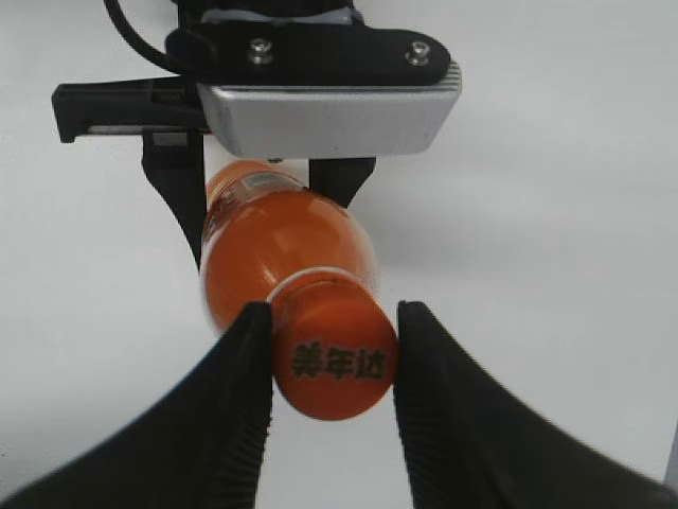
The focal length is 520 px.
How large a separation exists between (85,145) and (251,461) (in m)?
0.276

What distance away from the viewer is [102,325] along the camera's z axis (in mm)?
331

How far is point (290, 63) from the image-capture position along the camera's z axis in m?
0.133

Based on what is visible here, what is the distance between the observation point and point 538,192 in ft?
1.290

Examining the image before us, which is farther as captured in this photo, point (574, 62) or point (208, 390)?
point (574, 62)

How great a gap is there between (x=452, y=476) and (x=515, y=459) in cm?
1.0

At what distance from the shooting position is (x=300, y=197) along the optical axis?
17.2cm

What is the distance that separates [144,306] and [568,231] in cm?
31.3

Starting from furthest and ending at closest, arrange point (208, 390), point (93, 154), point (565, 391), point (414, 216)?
point (565, 391) > point (414, 216) > point (93, 154) > point (208, 390)

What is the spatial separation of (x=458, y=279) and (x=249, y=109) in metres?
0.284

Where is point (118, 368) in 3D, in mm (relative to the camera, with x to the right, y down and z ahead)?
(-144, 86, 337)

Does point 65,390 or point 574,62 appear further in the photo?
point 574,62

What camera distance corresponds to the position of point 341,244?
156 mm

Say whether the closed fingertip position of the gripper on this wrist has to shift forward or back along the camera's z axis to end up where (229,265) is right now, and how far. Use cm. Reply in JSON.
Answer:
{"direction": "forward", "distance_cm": 3.2}

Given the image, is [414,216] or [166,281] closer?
[166,281]

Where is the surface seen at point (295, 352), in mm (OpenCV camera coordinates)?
(-10, 24, 108)

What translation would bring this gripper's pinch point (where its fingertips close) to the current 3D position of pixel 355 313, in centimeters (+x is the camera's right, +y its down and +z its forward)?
(0.4, -0.9, -1.3)

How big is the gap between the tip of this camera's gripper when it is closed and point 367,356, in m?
0.013

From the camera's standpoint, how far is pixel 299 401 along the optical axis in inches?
4.35

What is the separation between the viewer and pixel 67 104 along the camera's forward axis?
198mm

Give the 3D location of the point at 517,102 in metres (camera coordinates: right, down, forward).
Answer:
(0.128, -0.096, 0.379)

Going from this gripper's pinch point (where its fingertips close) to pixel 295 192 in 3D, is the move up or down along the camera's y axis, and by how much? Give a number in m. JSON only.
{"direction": "up", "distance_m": 0.040}

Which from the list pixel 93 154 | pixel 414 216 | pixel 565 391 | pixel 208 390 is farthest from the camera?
pixel 565 391

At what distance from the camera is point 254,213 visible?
6.38 inches

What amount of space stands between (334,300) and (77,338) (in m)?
0.279

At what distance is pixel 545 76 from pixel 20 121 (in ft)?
1.136

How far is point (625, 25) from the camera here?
391 millimetres
